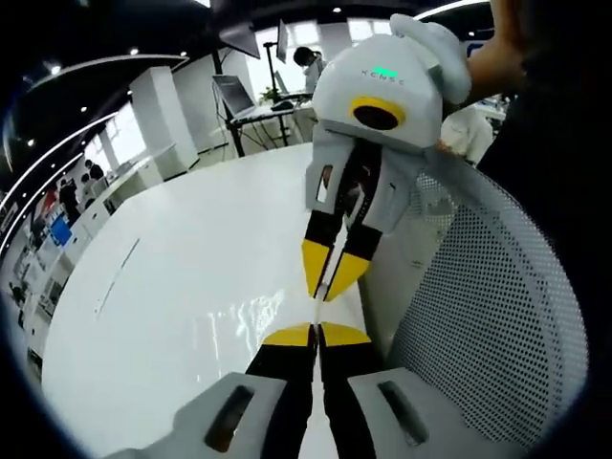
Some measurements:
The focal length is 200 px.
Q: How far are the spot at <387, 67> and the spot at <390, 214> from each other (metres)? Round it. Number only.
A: 0.10
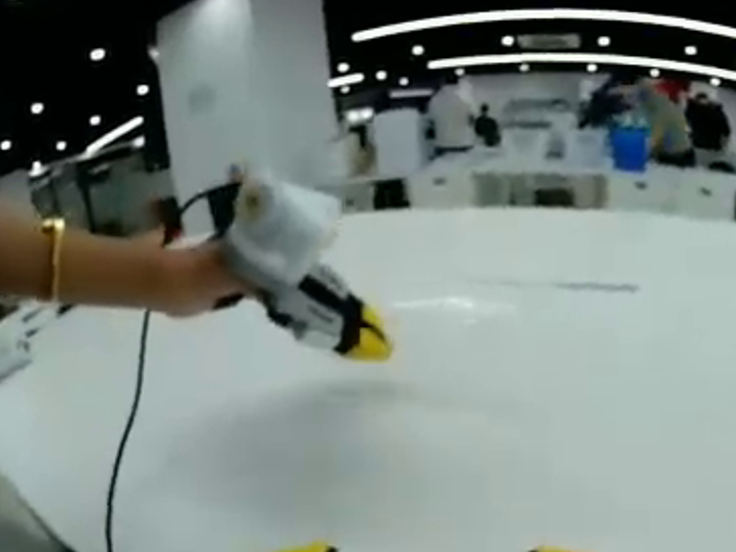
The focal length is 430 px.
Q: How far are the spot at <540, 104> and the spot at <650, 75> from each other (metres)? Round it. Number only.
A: 1.60
